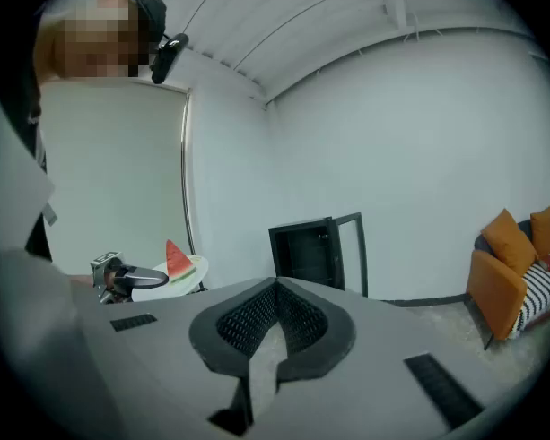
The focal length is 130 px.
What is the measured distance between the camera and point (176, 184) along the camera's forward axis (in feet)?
3.13

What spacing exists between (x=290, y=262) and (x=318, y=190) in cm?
79.1

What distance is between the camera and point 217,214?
1015 millimetres

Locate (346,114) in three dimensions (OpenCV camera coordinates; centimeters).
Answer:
(70.7, -103.6, 101.7)

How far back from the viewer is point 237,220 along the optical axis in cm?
113.8

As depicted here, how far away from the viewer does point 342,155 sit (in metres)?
1.14

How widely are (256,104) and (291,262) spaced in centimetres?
197.6

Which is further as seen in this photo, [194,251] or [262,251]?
[262,251]

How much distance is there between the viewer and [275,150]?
1590 mm

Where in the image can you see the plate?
(192,279)

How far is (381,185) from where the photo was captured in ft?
3.19

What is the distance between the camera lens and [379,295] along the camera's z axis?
108.0cm

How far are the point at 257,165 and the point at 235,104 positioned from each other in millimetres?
794

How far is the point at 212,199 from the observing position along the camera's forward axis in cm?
99.0

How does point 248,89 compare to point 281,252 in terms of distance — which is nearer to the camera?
point 281,252

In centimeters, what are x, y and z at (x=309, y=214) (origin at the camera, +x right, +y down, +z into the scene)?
(38.5, -5.8, 145.6)

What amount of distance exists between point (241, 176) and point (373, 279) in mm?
1644

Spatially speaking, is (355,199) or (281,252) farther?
(355,199)
